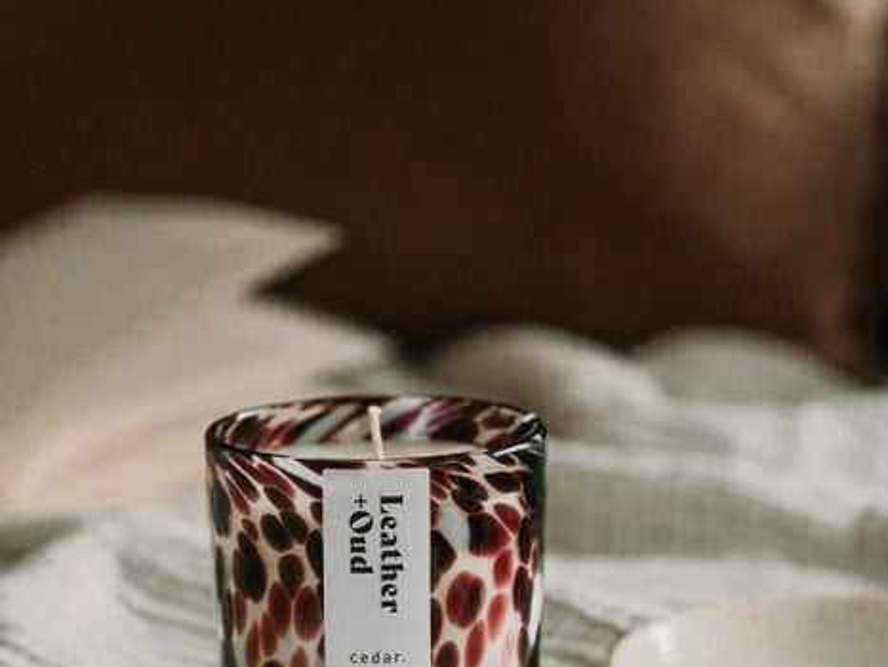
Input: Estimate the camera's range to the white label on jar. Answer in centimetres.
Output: Close to 57.5 centimeters.
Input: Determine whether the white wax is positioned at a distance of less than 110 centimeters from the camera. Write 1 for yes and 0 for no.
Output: 1
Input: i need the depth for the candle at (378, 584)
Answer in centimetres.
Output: The depth is 57.4 centimeters.
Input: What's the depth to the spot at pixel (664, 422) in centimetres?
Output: It's roughly 86.8 centimeters from the lens.
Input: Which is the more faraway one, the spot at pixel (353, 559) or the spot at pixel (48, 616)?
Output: I think the spot at pixel (48, 616).
